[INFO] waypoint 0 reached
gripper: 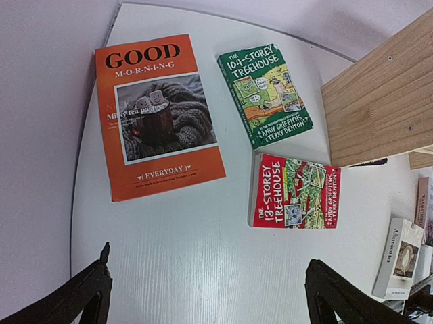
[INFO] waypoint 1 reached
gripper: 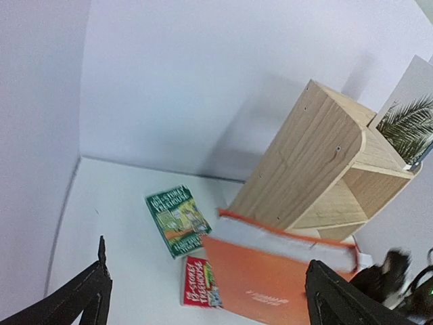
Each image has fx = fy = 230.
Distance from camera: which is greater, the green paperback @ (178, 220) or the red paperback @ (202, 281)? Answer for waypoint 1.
green paperback
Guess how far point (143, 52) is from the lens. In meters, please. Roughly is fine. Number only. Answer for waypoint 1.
0.52
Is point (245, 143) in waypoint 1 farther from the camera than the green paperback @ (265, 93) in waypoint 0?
Yes
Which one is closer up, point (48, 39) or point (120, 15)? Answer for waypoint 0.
point (48, 39)
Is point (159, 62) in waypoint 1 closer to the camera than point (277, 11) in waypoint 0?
No
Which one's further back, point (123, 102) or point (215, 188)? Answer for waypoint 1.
point (215, 188)
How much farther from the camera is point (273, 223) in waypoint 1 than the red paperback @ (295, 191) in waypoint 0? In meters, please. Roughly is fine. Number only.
0.10
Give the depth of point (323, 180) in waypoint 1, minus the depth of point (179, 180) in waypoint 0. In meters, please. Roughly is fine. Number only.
0.05
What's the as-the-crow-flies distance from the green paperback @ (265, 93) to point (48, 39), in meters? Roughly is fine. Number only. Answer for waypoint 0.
0.37
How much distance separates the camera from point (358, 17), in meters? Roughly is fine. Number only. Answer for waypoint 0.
0.42
